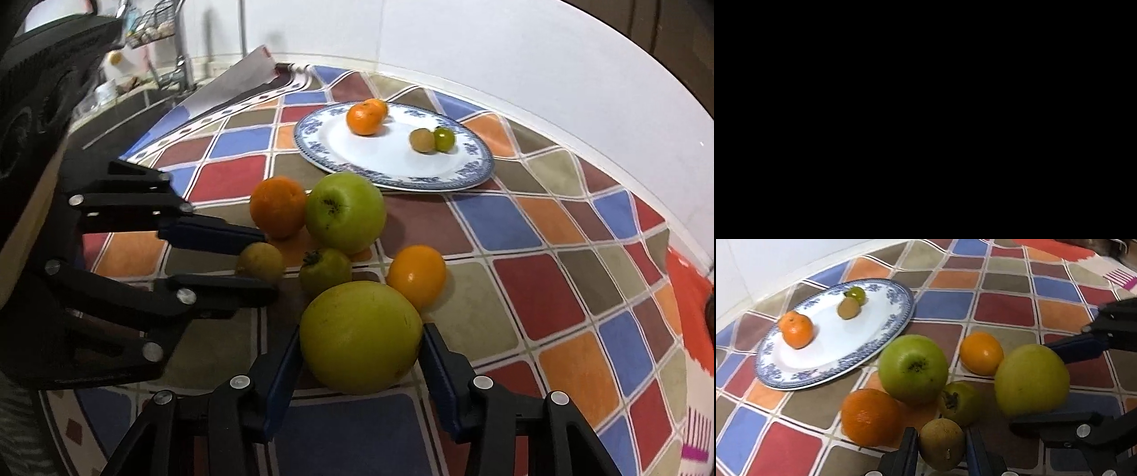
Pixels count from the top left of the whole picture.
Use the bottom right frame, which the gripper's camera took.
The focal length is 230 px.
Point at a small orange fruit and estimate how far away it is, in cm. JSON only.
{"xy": [982, 353], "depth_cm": 17.3}
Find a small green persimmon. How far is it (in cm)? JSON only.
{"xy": [960, 402], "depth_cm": 14.4}
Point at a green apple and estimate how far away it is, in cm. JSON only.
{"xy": [913, 368], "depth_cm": 14.7}
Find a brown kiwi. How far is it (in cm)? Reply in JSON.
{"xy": [943, 444], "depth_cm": 11.4}
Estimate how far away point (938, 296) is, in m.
0.289
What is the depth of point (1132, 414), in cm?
7.6
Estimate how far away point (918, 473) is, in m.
0.136
